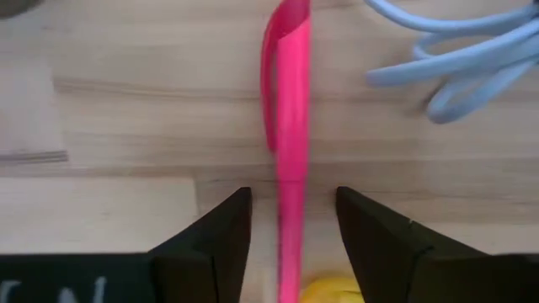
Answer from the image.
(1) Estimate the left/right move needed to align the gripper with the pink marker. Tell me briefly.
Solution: Close to 0.005 metres left.
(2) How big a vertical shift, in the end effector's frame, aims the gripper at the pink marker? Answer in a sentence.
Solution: You need 0.061 metres up.
